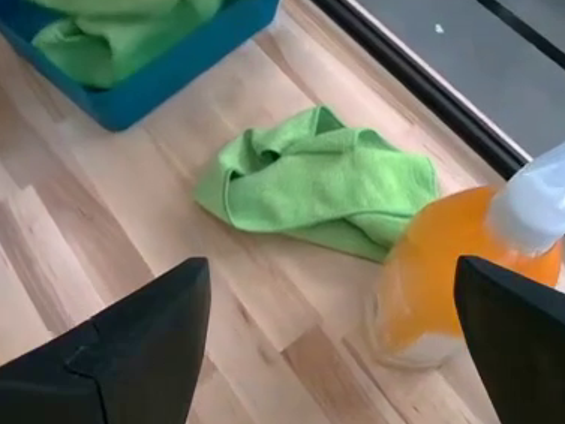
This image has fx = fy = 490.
Seen from the camera, the orange spray bottle @ column 432, row 256 lies at a depth of 0.25 metres.
Of point column 471, row 9 and point column 531, row 244, the camera is closer to point column 531, row 244.
The distance from the camera to point column 436, row 219 comes out to 0.26 metres.
Relative to the camera, point column 266, row 258 sits at a depth of 0.42 metres.
In this image, the depth of point column 514, row 75 is roughly 1.75 metres.
Measured from the camera, point column 171, row 32 is 0.47 metres away.
